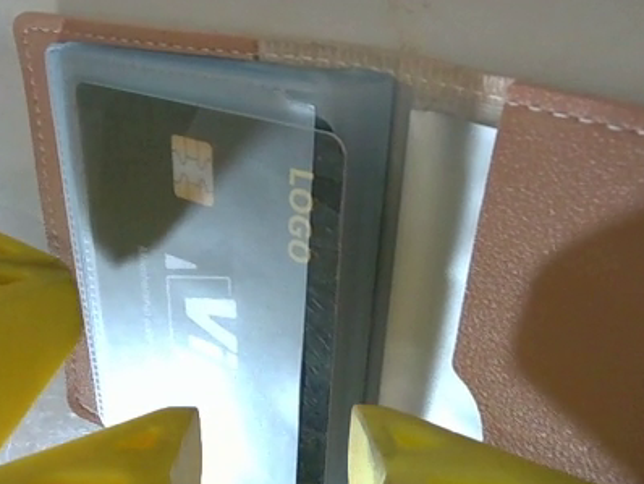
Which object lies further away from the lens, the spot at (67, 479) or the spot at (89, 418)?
the spot at (89, 418)
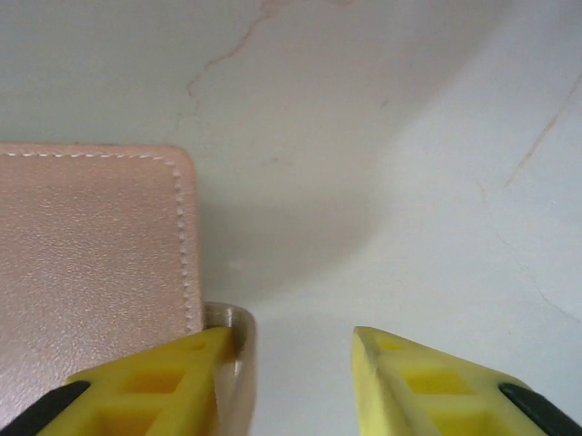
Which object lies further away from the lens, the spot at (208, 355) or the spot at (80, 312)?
the spot at (80, 312)
